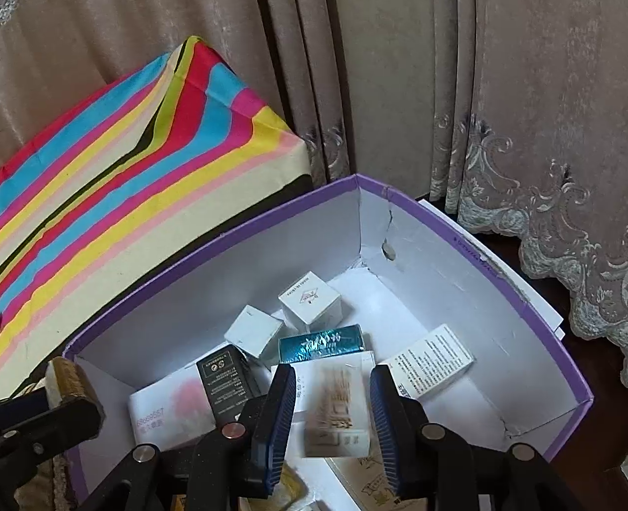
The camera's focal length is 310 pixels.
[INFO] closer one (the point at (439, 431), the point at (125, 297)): The point at (439, 431).
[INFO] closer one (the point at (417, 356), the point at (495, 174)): The point at (417, 356).
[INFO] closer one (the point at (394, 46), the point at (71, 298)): The point at (71, 298).
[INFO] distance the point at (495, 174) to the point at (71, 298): 36.4 inches.
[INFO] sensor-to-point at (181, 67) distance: 15.1 inches.
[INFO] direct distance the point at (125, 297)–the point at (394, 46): 30.3 inches.
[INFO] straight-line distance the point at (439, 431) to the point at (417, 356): 6.2 inches.
